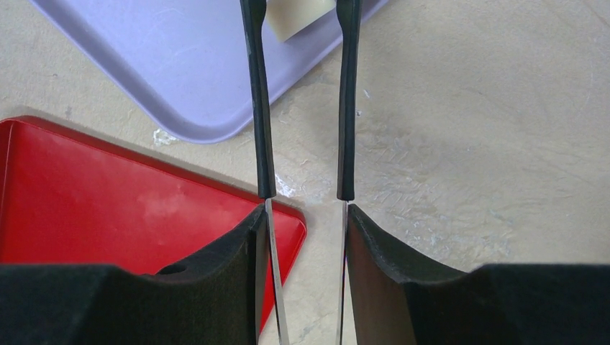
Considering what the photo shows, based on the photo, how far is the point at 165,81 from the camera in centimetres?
18.6

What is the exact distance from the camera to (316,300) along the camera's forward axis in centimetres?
25.1

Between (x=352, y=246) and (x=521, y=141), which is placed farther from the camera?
(x=521, y=141)

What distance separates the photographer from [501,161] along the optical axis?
0.717ft

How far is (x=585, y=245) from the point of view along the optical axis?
0.814 feet

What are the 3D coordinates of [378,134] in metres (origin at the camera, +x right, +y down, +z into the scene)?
(0.045, -0.029, 0.207)

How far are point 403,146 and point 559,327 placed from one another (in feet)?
0.62

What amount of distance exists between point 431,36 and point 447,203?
0.12 meters

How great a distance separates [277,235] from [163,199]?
82 millimetres

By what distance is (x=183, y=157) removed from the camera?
204 mm

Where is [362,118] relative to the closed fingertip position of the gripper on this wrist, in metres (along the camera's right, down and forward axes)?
(0.035, -0.053, 0.053)

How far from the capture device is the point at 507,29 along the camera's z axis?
18.9cm

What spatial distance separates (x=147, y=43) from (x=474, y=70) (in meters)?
0.20

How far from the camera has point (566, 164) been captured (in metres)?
0.22

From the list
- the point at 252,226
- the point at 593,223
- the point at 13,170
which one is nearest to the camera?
the point at 252,226

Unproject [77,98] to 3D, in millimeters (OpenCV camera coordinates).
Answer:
(-142, -48, 188)

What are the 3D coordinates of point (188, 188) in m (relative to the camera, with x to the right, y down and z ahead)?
(-0.083, 0.007, 0.211)

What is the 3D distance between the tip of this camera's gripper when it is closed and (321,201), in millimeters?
72

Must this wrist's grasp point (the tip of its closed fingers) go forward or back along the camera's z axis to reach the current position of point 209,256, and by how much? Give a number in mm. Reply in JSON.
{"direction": "back", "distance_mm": 66}

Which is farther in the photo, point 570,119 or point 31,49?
point 570,119

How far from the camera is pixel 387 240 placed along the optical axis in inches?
3.86

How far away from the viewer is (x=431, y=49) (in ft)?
0.62

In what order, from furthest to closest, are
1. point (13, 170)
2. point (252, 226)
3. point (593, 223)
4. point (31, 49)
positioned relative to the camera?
point (593, 223) → point (13, 170) → point (31, 49) → point (252, 226)

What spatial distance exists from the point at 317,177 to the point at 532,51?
0.16 meters

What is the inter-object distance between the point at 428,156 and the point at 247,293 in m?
0.17

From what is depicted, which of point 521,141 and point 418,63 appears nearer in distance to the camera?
point 418,63

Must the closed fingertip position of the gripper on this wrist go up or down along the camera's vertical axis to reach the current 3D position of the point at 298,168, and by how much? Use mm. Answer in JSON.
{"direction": "up", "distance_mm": 21}
